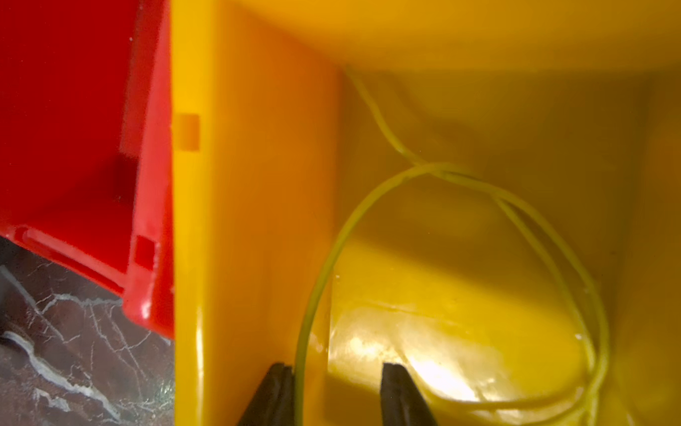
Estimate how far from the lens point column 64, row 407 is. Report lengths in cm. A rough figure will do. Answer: 23cm
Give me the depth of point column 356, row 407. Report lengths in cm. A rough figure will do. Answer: 15cm
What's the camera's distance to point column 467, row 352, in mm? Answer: 134mm
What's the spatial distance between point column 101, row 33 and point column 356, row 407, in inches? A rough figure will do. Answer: 8in
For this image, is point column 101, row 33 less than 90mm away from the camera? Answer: no
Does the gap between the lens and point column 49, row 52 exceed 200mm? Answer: no
